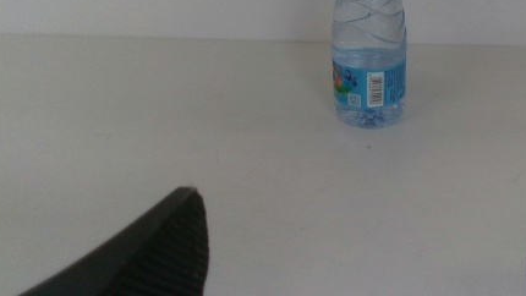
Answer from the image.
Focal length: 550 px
[request] Is the gripper going to be short of the bottle even after moving 0.58 meters in the direction it points?
A) Yes B) No
[reply] B) No
